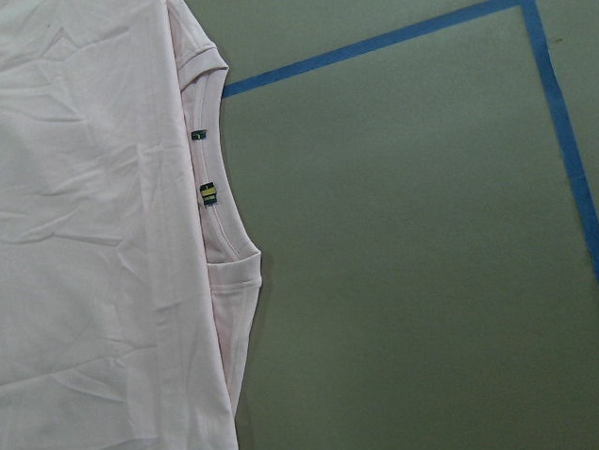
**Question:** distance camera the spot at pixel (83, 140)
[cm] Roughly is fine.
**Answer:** 39

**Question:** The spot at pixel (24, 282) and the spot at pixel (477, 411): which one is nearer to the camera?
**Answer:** spot at pixel (477, 411)

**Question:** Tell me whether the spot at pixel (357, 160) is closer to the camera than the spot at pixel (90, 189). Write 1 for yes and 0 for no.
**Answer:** 1

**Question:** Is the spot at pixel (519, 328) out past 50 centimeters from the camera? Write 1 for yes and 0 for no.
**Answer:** 0

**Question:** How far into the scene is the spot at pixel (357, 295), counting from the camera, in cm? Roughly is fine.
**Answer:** 31

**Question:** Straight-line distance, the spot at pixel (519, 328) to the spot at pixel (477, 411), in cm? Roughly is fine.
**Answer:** 6

